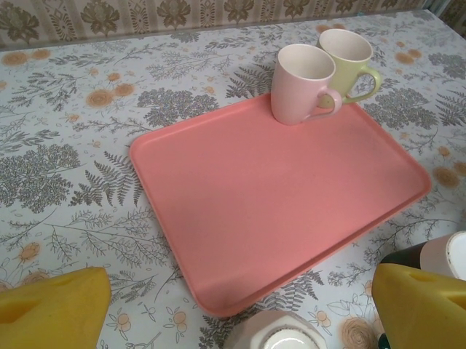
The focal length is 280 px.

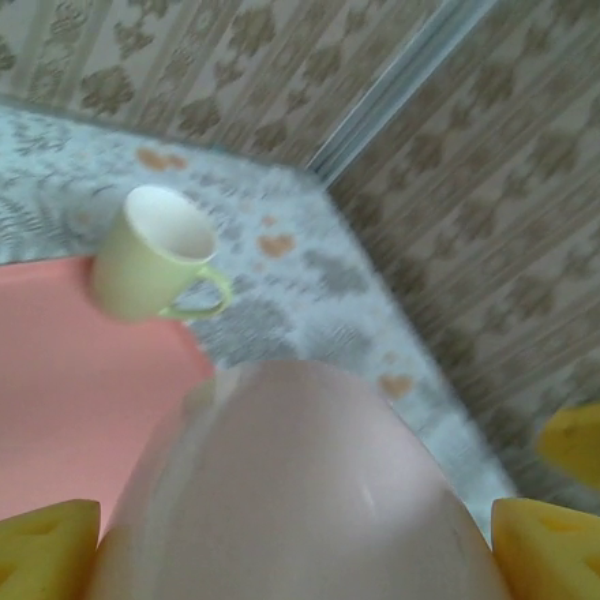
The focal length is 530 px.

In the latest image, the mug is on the left.
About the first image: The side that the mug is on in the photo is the right.
